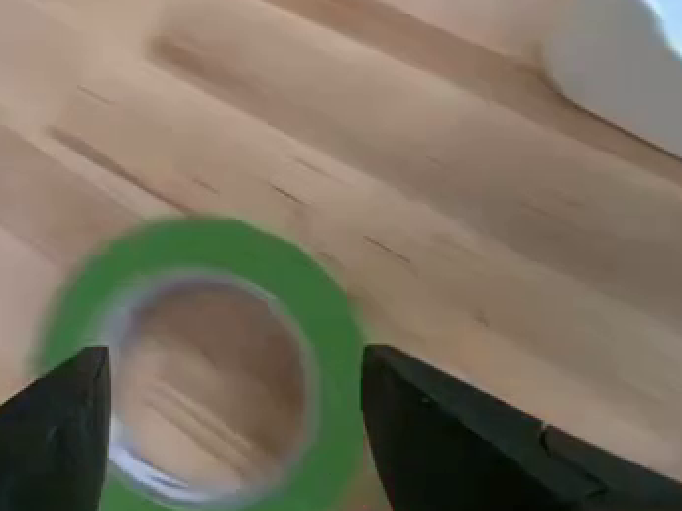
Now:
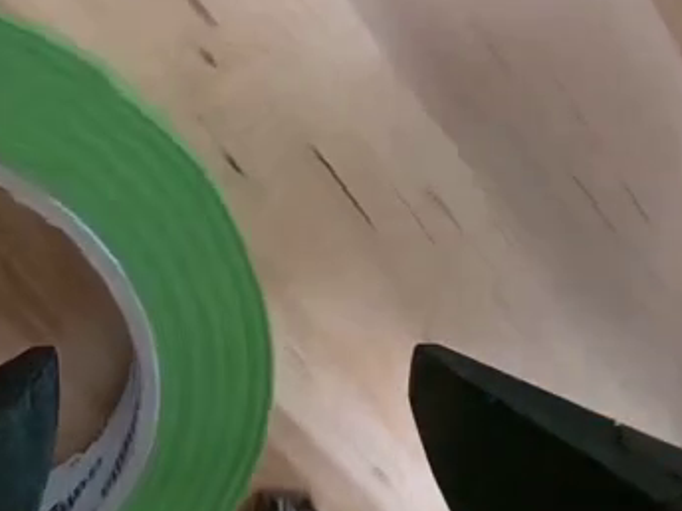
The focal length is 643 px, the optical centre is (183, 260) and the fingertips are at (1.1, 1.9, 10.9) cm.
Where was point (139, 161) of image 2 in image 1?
[271, 253]
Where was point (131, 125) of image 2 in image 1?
[264, 240]
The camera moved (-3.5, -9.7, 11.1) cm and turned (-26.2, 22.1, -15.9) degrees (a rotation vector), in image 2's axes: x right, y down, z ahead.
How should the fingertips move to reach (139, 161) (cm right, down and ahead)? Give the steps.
Match in image 1: (271, 253)
Lens distortion: small
With the camera's turn undone = (271, 253) rotated by (26.2, -22.1, 15.9) degrees = (58, -77)
Parallax in y = -77 − 161 = -238 px
Pixels from centre = -77 − 260 = -337 px
Depth = (focal length × move down − pixels from centre × move ahead) / parallax = (643 × (-9.7) − (-337) × 11.1) / (-238) = (-6237.1 − (-3740.7)) / (-238) = -2496.4 / (-238) = 10.5 cm
Right of the camera = (x − centre x) × depth / focal length = (139 − 183) × 10.5 / 643 = -0.7 cm
Down from the camera = (y − centre y) × depth / focal length = (161 − 260) × 10.5 / 643 = -1.6 cm
From the fingertips = (right, down, depth) − fingertips = (-0.7, -1.6, 10.5) − (1.1, 1.9, 10.9) = (-1.8, -3.5, -0.4) cm
If I closed now, would that point be between the fingertips? no
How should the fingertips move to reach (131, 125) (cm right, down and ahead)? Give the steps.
Match in image 1: (264, 240)
Lens distortion: small
With the camera's turn undone = (264, 240) rotated by (26.2, -22.1, 15.9) degrees = (54, -96)
Parallax in y = -96 − 125 = -221 px
Pixels from centre = -96 − 260 = -356 px
Depth = (focal length × move down − pixels from centre × move ahead) / parallax = (643 × (-9.7) − (-356) × 11.1) / (-221) = (-6237.1 − (-3951.6)) / (-221) = -2285.5 / (-221) = 10.3 cm
Right of the camera = (x − centre x) × depth / focal length = (131 − 183) × 10.3 / 643 = -0.8 cm
Down from the camera = (y − centre y) × depth / focal length = (125 − 260) × 10.3 / 643 = -2.2 cm
From the fingertips = (right, down, depth) − fingertips = (-0.8, -2.2, 10.3) − (1.1, 1.9, 10.9) = (-1.9, -4.1, -0.6) cm
If I closed now, would that point be between the fingertips? no
